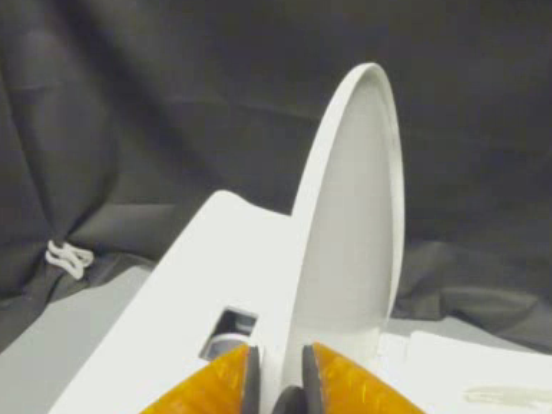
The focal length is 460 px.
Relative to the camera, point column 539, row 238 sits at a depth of 0.987 metres.
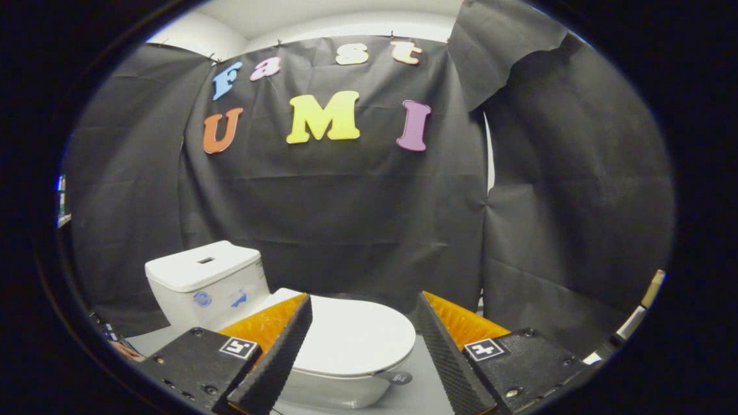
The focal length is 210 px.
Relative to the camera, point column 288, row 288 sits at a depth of 1.129 metres.
